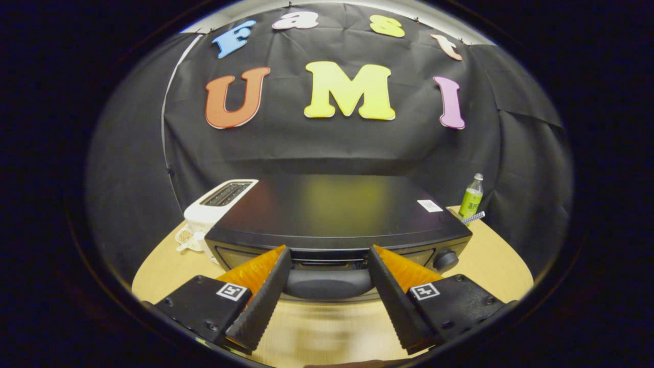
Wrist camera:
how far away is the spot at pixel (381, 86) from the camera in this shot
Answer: 21.0 inches.
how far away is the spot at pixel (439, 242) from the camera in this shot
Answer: 5.6 inches.
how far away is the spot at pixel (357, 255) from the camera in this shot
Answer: 5.6 inches.
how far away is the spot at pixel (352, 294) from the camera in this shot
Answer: 4.5 inches.
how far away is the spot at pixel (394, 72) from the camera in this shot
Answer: 20.2 inches.
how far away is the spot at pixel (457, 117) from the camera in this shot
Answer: 21.7 inches.
